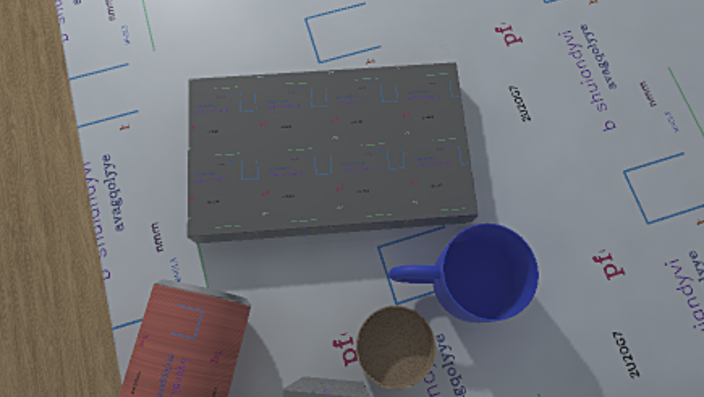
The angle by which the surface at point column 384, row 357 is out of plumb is 90 deg.
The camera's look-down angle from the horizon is 76 deg.
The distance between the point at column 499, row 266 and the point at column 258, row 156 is 22.2 cm.
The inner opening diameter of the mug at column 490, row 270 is 6.9 cm.
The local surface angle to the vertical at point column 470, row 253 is 90 deg.
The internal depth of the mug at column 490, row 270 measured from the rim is 5.9 cm.
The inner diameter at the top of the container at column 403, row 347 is 5.8 cm.
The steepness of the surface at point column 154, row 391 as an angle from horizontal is 7 deg.
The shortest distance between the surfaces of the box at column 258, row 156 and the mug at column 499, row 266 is 1.3 cm.
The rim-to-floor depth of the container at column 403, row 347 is 2.5 cm.
